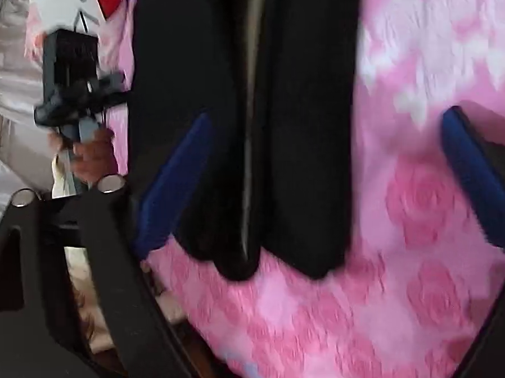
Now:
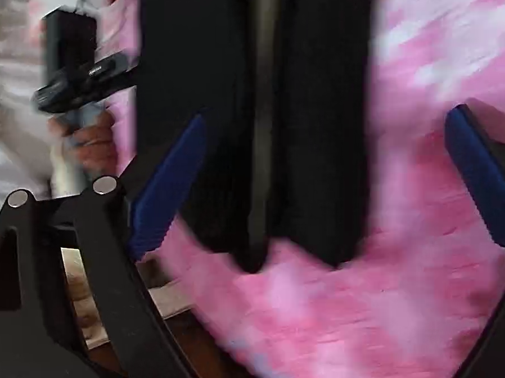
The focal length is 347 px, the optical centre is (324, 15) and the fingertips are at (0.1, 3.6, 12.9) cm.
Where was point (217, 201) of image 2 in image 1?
[206, 216]
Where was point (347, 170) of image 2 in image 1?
[333, 185]
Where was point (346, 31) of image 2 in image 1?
[333, 54]
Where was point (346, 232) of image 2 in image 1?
[332, 244]
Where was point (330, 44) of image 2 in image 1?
[317, 66]
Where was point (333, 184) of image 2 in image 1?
[319, 199]
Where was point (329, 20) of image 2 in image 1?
[316, 44]
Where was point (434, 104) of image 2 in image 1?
[415, 122]
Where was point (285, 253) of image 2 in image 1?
[274, 265]
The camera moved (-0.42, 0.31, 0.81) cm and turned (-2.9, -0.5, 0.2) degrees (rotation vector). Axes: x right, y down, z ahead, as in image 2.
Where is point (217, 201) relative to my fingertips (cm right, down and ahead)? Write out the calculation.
Same point in image 1: (206, 216)
Lens distortion: too large to triangulate
Estimated depth ~ 16.6 cm
Right of the camera ~ -5.9 cm
Down from the camera ~ 10.3 cm
Offset = (right, down, depth) - fingertips = (-5.9, 10.3, 16.6) - (0.1, 3.6, 12.9) = (-6.0, 6.7, 3.7) cm
Between the fingers? no
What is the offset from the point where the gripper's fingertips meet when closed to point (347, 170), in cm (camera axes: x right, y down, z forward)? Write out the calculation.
Same point in image 1: (333, 185)
Lens distortion: noticeable, but triangulation still works here
With the camera's turn undone = (333, 185) rotated by (2.9, 0.5, -0.2) degrees = (336, 164)
Parallax in x = 336 - 347 = -11 px
Pixels from centre = 336 - 324 = 12 px
Depth = (focal length * move right - pixels from centre * move ahead) / parallax = (347 * (-0.42) - 12 * 0.81) / (-11) = (-145.74 - 9.72) / (-11) = -155.46 / (-11) = 14.1 cm
Right of the camera ~ 1.0 cm
Down from the camera ~ 6.9 cm
Offset = (right, down, depth) - fingertips = (1.0, 6.9, 14.1) - (0.1, 3.6, 12.9) = (0.9, 3.3, 1.2) cm
Between the fingers? no
